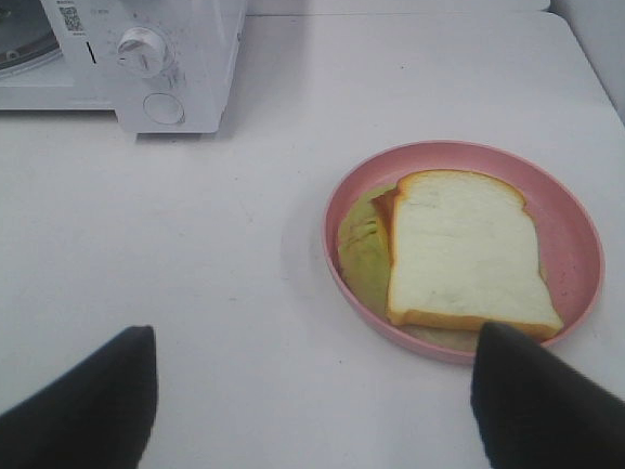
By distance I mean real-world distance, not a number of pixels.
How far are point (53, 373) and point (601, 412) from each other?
38.4 centimetres

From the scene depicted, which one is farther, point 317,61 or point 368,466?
point 317,61

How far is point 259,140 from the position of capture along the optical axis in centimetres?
53.6

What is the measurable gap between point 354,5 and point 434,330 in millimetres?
489

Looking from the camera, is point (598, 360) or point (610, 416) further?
point (598, 360)

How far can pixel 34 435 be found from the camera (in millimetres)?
75

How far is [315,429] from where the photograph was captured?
354 mm

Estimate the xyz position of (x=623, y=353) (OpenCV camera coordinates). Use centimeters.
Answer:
(21.8, 8.3, 38.4)

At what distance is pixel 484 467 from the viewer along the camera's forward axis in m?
0.337

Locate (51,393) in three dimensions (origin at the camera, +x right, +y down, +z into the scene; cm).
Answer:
(-4.2, 2.6, 8.8)

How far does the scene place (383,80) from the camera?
0.593m

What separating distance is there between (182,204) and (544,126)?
36.2cm

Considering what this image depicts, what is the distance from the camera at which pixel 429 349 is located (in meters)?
0.361

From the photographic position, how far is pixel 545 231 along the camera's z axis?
44.4 centimetres

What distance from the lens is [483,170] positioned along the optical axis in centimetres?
47.6

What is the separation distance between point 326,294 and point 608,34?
433 millimetres

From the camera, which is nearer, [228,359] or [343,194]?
[228,359]
